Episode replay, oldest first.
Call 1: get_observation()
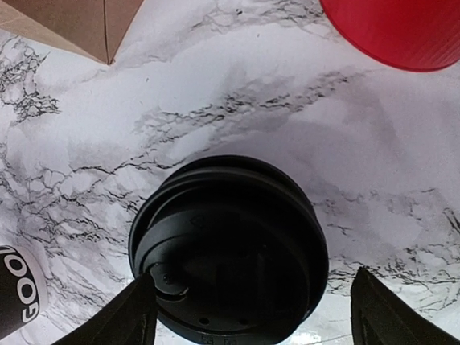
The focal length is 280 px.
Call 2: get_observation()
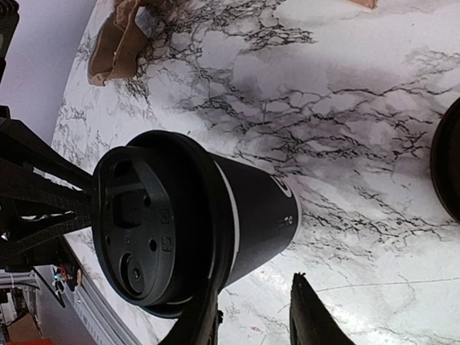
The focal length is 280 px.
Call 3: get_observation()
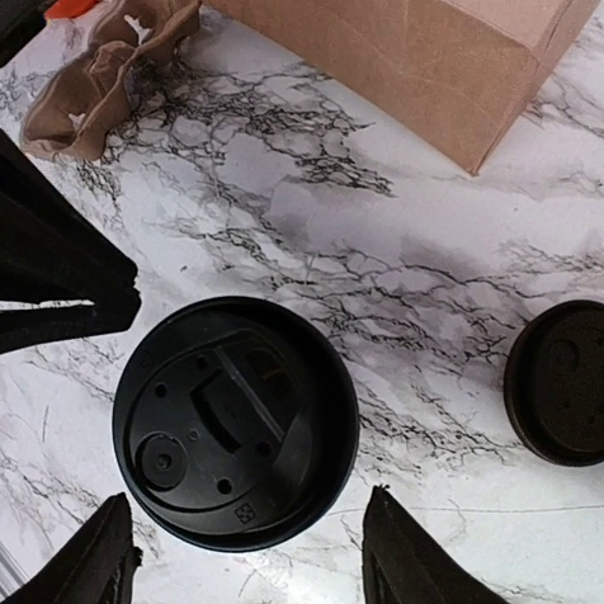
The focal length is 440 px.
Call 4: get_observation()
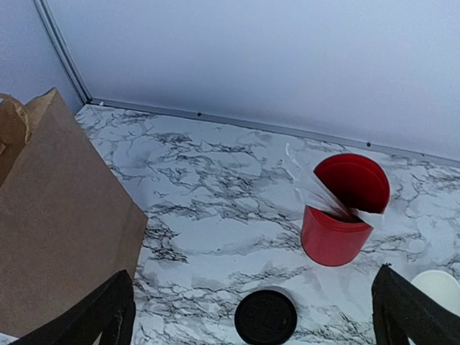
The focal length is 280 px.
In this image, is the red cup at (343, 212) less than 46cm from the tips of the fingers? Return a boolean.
True
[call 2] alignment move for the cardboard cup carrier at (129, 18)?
Left by 14.8cm; up by 10.4cm.
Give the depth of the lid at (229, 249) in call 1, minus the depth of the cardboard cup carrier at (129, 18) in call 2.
-20.0cm.
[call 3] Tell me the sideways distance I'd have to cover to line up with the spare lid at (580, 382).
Right by 16.8cm.
